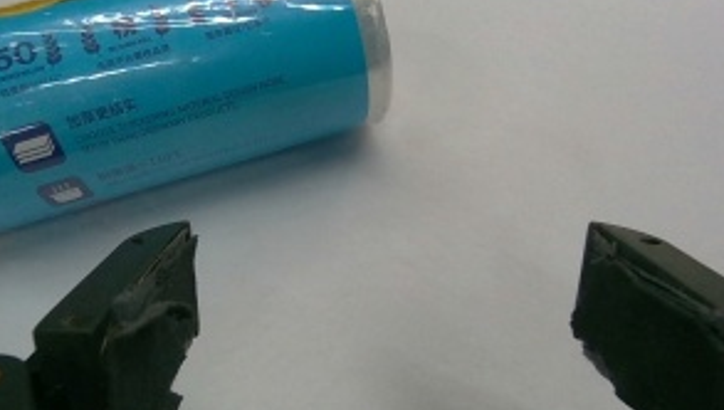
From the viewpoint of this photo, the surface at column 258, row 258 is 16 cm away.
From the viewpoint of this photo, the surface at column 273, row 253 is 16 cm away.
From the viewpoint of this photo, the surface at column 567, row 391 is 14 cm away.
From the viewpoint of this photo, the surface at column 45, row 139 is 13 cm away.
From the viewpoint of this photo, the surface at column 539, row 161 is 18 cm away.
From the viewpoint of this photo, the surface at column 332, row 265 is 16 cm away.
